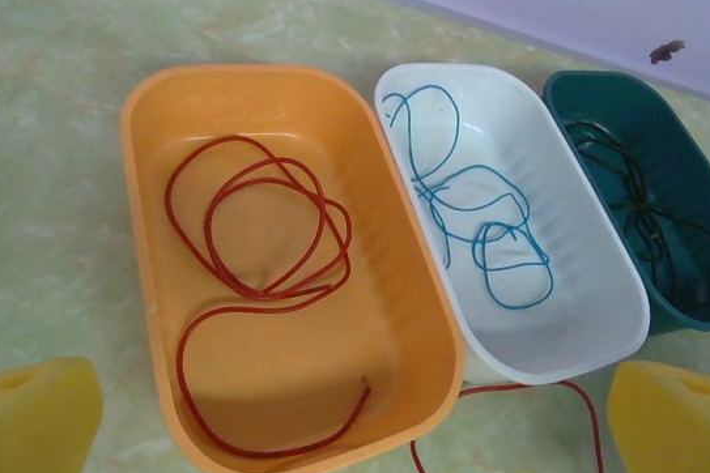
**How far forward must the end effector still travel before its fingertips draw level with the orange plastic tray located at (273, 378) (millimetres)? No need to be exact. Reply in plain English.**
144 mm ahead.

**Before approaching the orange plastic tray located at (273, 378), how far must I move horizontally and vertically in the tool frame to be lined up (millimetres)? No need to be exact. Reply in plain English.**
It's 48 mm to the left and 172 mm down.

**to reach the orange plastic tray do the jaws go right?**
no

